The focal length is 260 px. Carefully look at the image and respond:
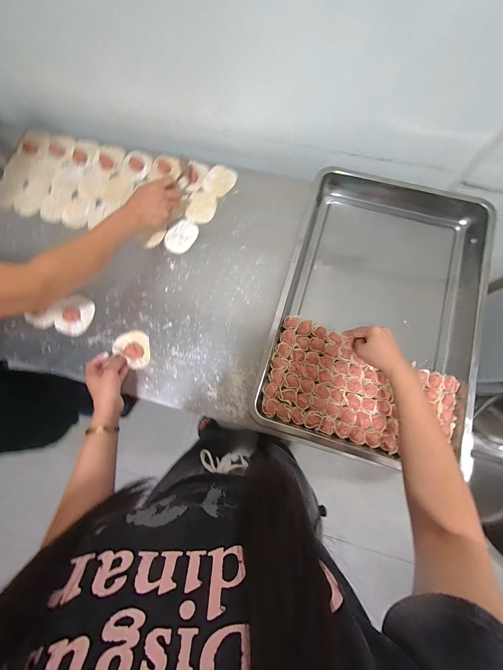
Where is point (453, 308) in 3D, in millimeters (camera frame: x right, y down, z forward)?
(427, -57, 539)

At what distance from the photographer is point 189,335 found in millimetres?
556

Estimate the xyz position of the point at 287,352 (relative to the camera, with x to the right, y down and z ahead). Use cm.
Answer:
(7.2, 3.5, 50.4)

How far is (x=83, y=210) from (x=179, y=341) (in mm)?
425

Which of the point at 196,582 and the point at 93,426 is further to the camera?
the point at 93,426

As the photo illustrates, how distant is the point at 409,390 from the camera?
37.0 centimetres

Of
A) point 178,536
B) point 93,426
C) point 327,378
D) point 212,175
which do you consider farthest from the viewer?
point 212,175

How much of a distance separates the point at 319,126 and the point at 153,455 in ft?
4.499

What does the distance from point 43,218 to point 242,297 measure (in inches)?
21.29

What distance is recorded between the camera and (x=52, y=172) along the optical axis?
0.648 m

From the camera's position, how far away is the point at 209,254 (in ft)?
1.952

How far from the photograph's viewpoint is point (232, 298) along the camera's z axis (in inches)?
22.37

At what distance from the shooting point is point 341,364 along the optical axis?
50.4cm

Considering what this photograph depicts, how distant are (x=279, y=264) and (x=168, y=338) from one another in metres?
0.299

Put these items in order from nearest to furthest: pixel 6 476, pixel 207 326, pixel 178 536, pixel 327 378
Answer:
pixel 178 536 < pixel 327 378 < pixel 207 326 < pixel 6 476

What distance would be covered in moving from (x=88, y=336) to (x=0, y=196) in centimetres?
44.4

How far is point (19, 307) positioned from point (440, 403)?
0.739 metres

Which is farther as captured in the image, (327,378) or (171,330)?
(171,330)

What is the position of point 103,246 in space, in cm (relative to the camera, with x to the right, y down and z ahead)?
(-28.5, -17.0, 49.3)

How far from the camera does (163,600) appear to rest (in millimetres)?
163

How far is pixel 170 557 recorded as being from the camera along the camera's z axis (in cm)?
18.7

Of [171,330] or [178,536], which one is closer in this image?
[178,536]

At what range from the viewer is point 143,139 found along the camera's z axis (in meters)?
0.745
